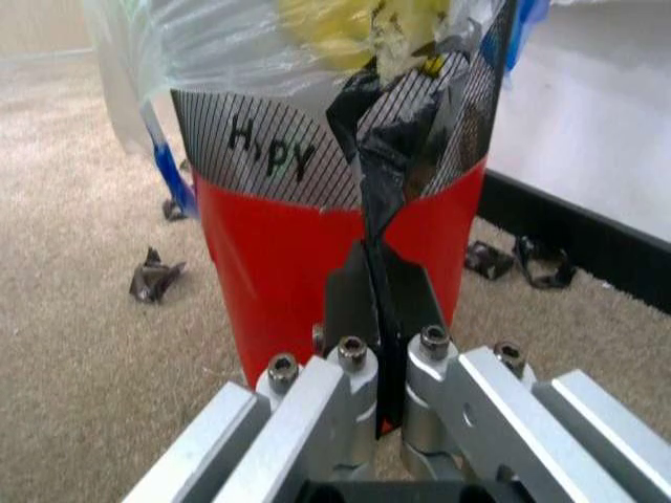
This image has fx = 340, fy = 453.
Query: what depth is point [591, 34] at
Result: 31.5cm
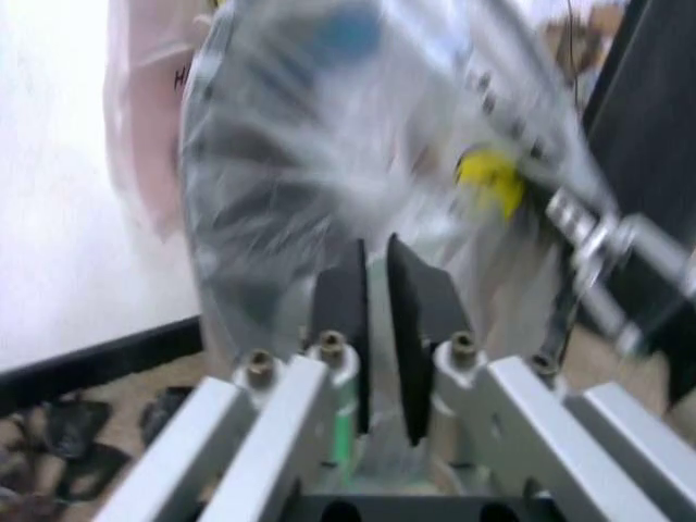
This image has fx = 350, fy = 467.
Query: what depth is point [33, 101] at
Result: 32.6cm
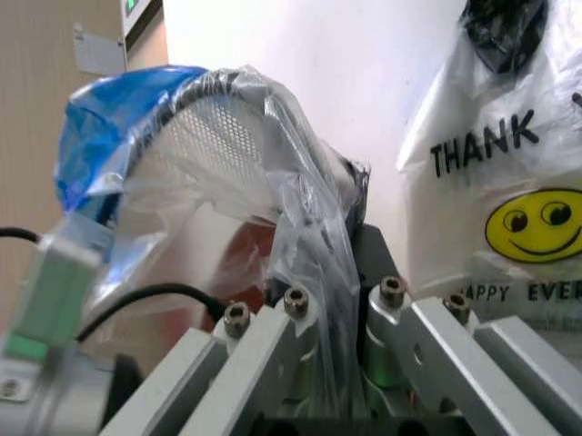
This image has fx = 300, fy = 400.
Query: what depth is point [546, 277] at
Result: 31.9cm
